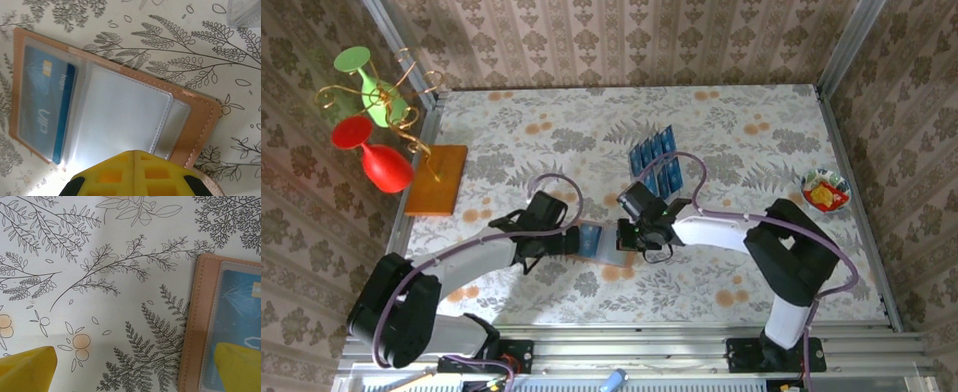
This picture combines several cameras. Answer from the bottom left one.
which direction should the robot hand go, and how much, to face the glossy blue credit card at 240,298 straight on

76 millimetres right and 20 millimetres up should do it.

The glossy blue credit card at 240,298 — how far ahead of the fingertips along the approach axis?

The glossy blue credit card at 240,298 is 30 millimetres ahead.

